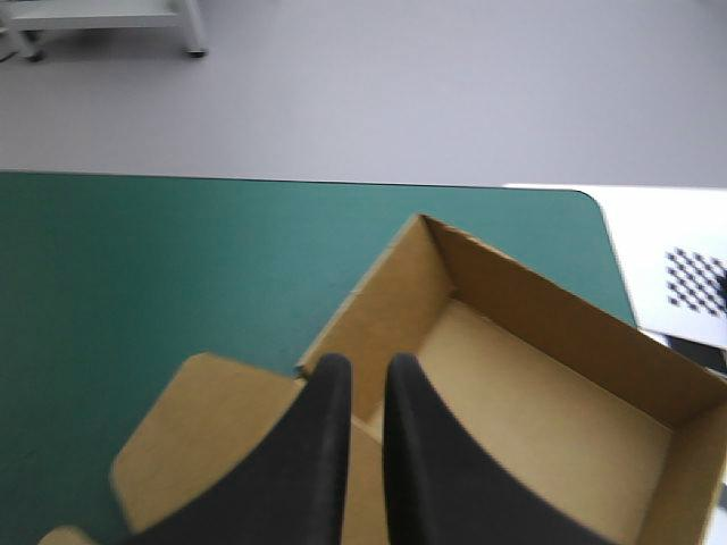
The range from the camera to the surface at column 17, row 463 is 472 mm.
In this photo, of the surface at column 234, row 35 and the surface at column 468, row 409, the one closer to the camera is the surface at column 468, row 409.
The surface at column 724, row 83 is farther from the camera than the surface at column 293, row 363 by 619 mm.
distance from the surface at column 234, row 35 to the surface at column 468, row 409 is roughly 1038 mm
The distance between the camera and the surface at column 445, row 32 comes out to 1231 mm.
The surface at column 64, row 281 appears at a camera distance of 569 mm.
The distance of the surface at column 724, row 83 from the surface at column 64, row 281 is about 1239 mm.
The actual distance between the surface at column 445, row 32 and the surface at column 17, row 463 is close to 1103 mm.
